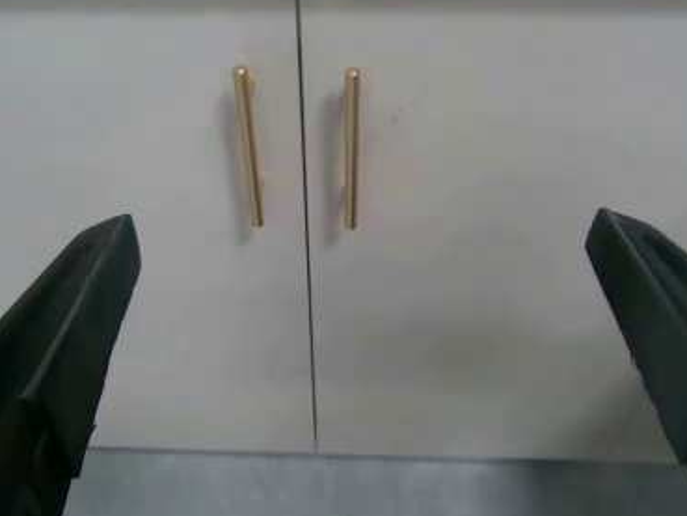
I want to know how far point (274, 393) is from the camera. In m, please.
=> 0.733 m
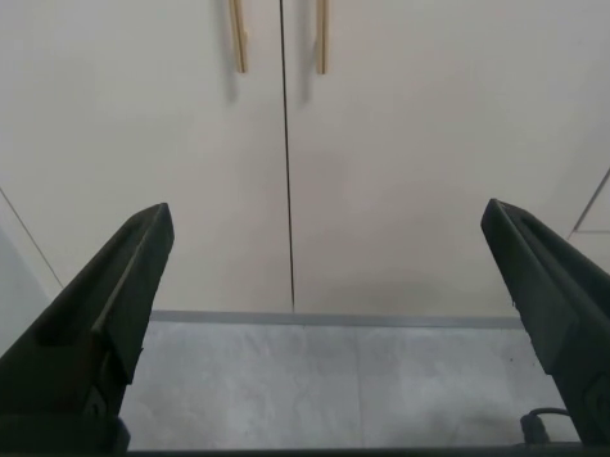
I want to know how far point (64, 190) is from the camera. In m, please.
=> 0.560 m
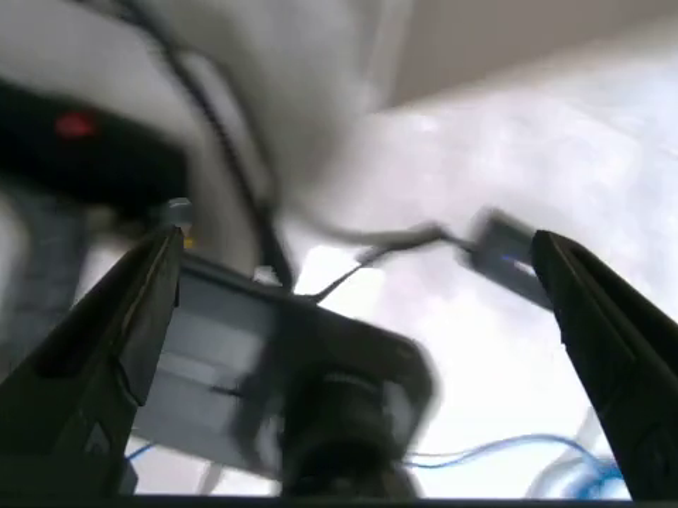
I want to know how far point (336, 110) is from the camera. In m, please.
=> 0.764 m
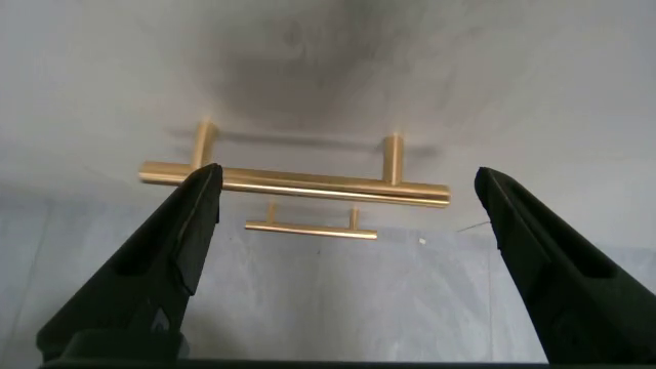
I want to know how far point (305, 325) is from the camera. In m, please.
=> 0.554 m
